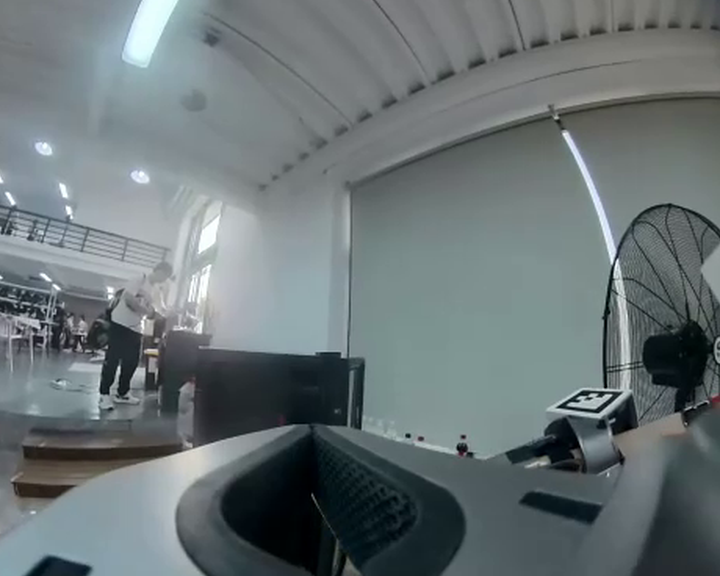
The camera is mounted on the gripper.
So is the spot at pixel (357, 129) further from the camera than 1 meter, would you say? Write 1 for yes and 0 for no.

1

Please compute the straight-line distance between the spot at pixel (190, 210) and the spot at pixel (187, 351). (Unit: meters)

4.48

What distance is the spot at pixel (509, 215) from the camera at? (Unit: meters)

1.64

